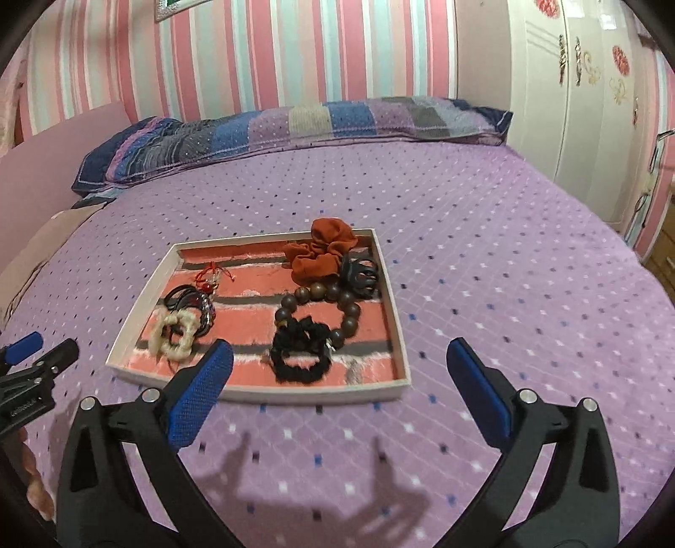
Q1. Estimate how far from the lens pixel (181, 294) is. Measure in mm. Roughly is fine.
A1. That's 306 mm.

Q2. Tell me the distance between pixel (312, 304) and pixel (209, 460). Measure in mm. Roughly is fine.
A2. Straight line: 215 mm.

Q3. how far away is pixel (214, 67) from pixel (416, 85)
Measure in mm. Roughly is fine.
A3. Straight line: 1273 mm.

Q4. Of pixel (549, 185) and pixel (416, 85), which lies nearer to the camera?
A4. Pixel (549, 185) sits closer.

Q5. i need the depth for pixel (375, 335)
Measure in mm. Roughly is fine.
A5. That's 275 mm.

